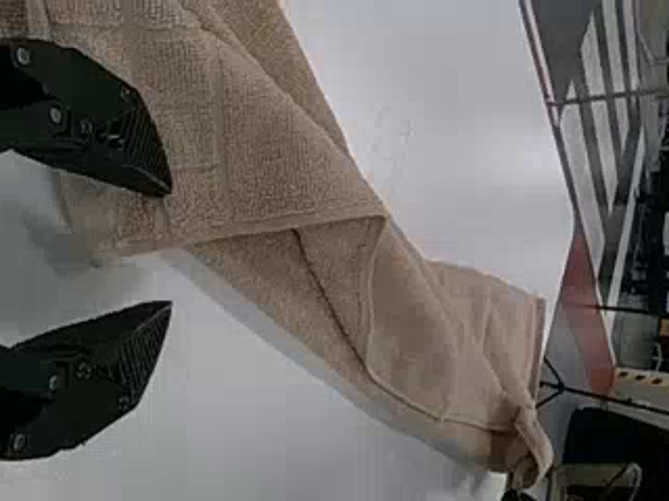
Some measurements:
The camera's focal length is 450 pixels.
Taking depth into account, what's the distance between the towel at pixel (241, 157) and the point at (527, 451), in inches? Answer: Roughly 18.1 inches.
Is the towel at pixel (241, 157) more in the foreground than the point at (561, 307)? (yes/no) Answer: yes
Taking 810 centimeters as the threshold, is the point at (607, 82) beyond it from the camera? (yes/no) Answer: no
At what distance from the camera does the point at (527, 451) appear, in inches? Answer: About 19.3 inches.
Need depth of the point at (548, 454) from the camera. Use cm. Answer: It's 49.6 centimeters away.
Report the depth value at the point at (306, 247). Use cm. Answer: 26.4 centimeters, roughly.
